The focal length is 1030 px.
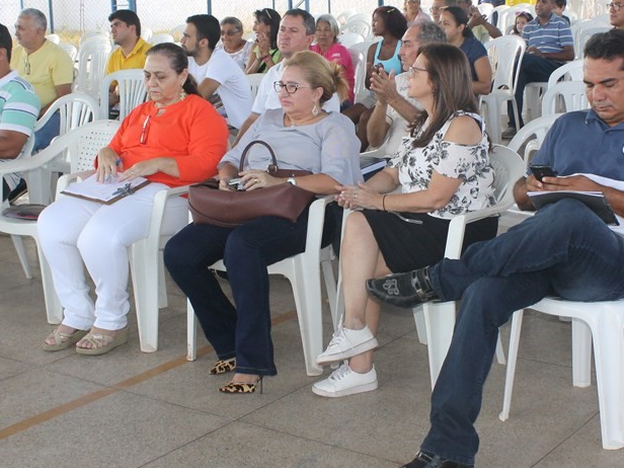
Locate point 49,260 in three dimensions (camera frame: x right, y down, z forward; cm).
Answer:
(-106, 11, 423)

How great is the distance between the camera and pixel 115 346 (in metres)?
4.16

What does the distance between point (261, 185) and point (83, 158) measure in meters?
1.49

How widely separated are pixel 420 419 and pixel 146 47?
4056 mm

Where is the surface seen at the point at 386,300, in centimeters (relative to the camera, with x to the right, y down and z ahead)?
(23, 21, 321)

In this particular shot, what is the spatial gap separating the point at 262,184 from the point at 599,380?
4.64ft

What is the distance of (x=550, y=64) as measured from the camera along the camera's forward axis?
8179 mm

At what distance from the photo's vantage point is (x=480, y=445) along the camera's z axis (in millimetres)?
3113

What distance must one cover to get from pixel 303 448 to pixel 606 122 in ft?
4.64

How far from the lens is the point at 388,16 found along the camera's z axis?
6.40 metres

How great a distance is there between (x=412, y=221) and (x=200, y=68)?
2.85 m

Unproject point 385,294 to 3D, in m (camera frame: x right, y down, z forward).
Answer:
(0.23, 0.19, 3.21)

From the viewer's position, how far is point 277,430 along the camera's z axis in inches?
130

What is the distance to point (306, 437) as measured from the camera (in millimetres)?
3225

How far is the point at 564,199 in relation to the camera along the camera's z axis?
302cm

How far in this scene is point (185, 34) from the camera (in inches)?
242

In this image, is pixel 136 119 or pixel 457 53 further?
pixel 136 119

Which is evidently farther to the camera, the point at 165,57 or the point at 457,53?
the point at 165,57

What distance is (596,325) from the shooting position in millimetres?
2999

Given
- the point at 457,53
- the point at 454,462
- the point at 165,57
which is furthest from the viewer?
the point at 165,57

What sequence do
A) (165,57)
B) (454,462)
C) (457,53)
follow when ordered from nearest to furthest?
1. (454,462)
2. (457,53)
3. (165,57)

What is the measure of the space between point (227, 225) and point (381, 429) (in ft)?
3.25
